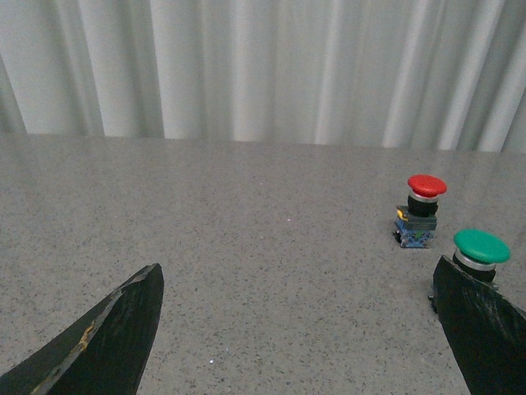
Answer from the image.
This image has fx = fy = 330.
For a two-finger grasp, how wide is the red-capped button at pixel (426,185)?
Approximately 36 mm.
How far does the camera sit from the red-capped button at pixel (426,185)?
336 mm from the camera.
